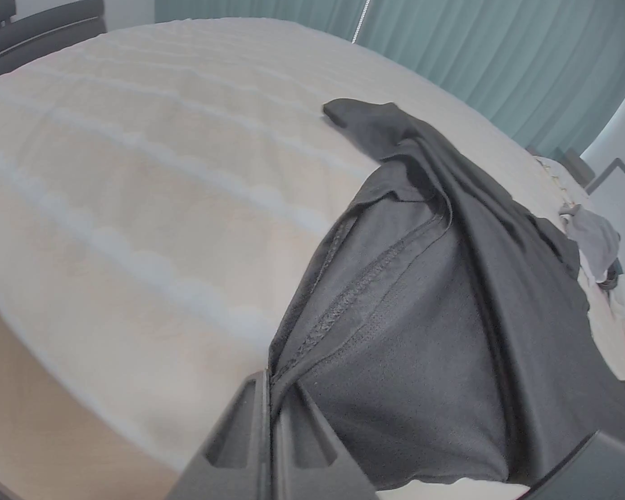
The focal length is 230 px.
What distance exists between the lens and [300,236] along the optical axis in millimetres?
135

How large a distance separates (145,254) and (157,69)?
275 mm

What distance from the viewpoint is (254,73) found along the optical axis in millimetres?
259

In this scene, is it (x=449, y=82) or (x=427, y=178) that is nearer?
(x=427, y=178)

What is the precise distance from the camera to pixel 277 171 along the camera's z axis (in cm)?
16.1

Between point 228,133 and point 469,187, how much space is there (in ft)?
0.80

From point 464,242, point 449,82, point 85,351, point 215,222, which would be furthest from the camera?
point 449,82

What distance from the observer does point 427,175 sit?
0.650 feet

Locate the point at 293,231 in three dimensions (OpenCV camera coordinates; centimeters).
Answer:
(-1.1, -1.1, 13.6)

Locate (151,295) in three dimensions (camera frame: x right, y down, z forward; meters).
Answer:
(-0.073, 0.021, 0.089)

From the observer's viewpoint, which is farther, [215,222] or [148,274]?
[215,222]

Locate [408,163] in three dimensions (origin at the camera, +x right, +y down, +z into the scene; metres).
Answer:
(0.090, -0.079, 0.206)

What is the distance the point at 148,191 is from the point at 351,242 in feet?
0.41

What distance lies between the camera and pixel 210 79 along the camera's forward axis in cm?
21.7

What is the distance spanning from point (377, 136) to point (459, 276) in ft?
0.49

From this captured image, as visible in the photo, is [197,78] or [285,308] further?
[197,78]

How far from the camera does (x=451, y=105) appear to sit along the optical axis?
2.168 feet

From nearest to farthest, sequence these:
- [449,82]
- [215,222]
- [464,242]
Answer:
[215,222]
[464,242]
[449,82]

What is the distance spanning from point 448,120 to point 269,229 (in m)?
0.55

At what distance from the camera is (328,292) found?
116mm

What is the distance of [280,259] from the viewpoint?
123mm

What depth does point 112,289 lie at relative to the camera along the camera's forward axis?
0.08 meters

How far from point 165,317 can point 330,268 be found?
8.5 centimetres
